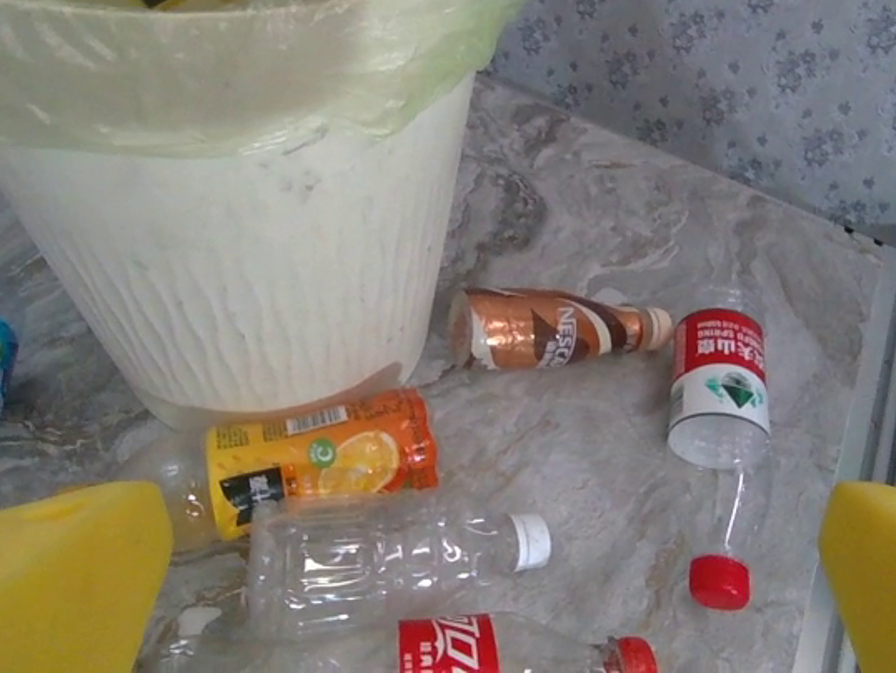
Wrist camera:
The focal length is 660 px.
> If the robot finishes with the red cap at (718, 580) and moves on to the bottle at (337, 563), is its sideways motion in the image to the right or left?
left
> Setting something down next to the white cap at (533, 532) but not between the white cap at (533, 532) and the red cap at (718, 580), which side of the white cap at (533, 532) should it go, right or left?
left
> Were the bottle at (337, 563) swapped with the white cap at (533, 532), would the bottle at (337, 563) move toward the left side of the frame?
no
